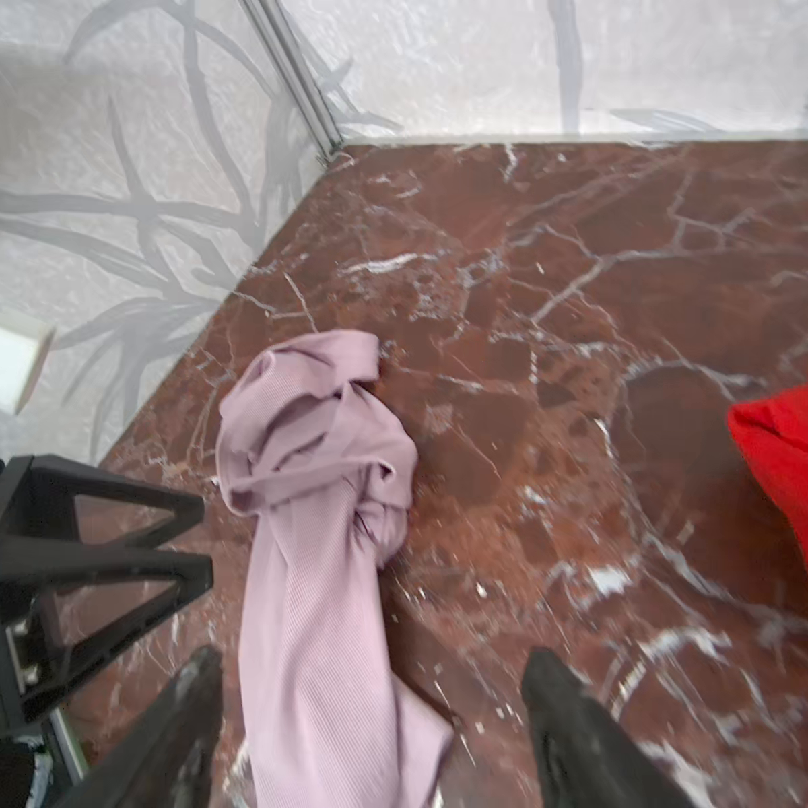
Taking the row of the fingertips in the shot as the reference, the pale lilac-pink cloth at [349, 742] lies below it.
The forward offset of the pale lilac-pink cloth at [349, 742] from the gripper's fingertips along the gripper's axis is 100 mm.
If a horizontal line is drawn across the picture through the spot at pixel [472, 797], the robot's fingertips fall above it.
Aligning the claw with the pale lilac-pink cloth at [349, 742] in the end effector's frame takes 8 mm left and 208 mm down.
